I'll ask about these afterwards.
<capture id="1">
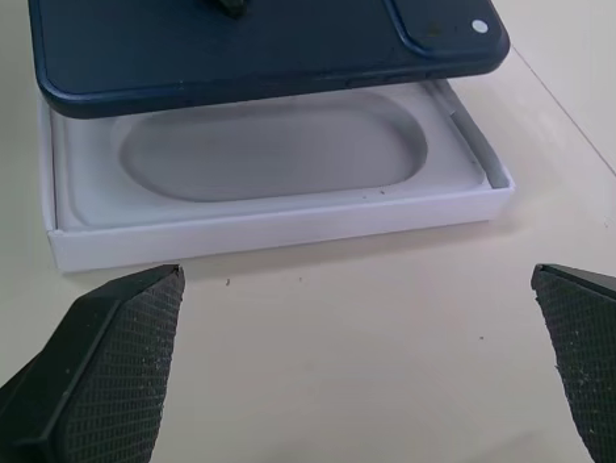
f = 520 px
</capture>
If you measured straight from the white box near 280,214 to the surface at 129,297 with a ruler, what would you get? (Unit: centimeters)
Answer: I'd say 11.6 cm.
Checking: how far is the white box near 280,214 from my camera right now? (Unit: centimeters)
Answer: Close to 19.2 cm.
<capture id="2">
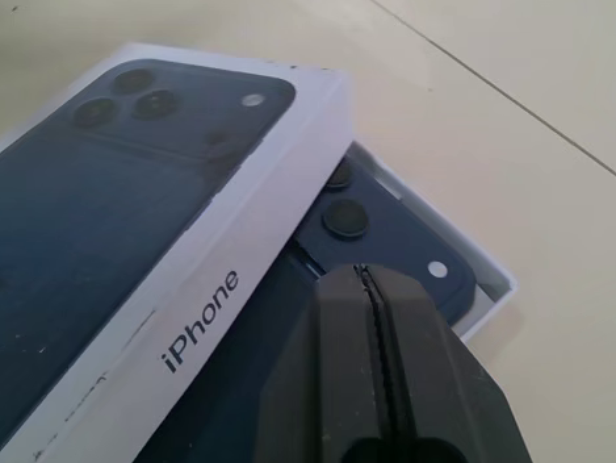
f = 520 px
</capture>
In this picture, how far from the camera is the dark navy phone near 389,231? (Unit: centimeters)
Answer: Roughly 16.1 cm.
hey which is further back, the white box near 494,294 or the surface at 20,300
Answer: The white box near 494,294 is more distant.
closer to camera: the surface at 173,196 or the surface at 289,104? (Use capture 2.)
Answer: I'd say the surface at 173,196.
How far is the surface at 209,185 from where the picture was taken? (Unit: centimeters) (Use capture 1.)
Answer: Depth: 20.7 cm.
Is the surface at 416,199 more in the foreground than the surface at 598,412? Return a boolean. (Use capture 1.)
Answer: False
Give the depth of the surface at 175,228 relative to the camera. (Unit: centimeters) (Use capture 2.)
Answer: The depth is 12.1 cm.
